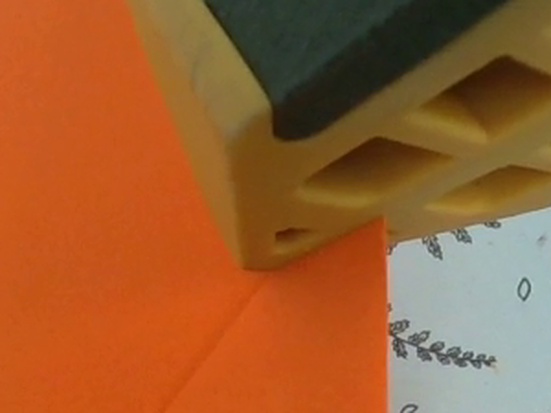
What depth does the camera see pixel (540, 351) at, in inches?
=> 5.0
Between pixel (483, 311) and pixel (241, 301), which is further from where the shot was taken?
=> pixel (483, 311)
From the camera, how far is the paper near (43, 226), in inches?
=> 4.3
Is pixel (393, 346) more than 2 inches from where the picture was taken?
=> Yes.
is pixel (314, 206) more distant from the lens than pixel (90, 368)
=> No.
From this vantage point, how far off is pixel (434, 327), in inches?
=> 5.1
